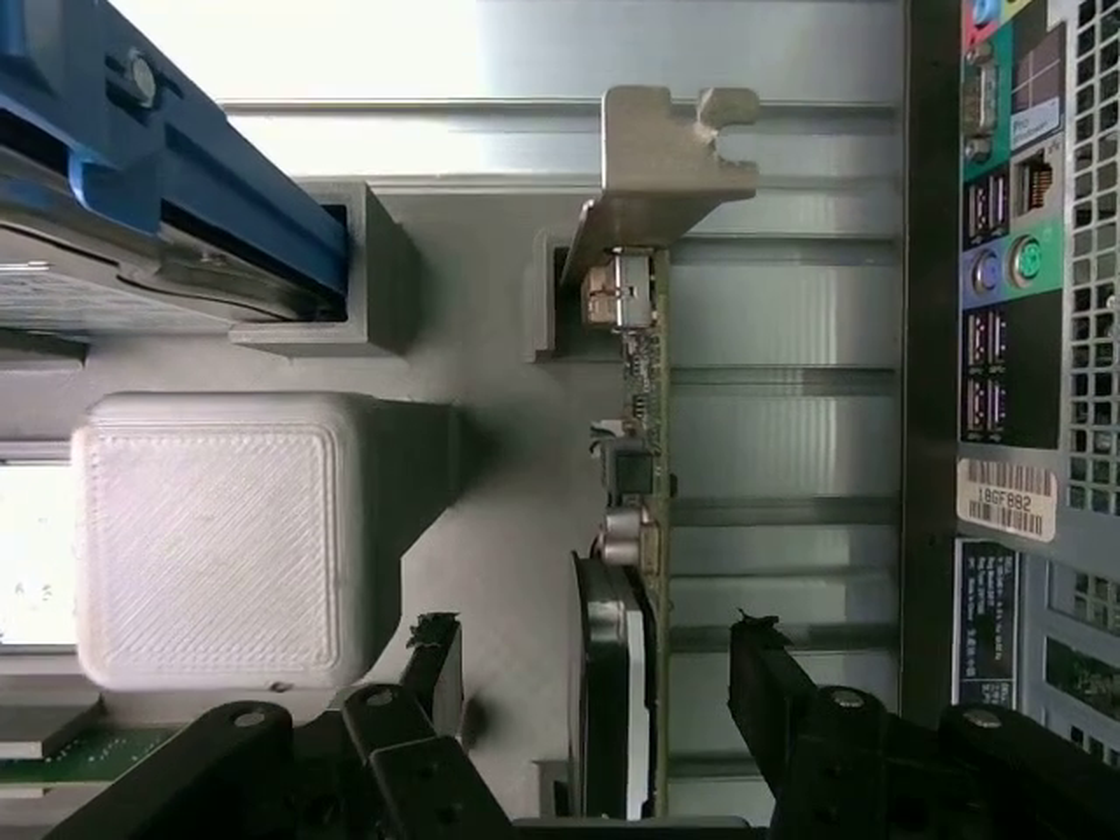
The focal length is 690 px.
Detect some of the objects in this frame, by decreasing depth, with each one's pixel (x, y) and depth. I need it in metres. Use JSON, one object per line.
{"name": "green circuit board", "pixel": [97, 755], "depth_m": 0.185}
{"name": "green circuit board", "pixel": [646, 368], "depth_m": 0.132}
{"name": "white plastic box", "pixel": [226, 541], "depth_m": 0.061}

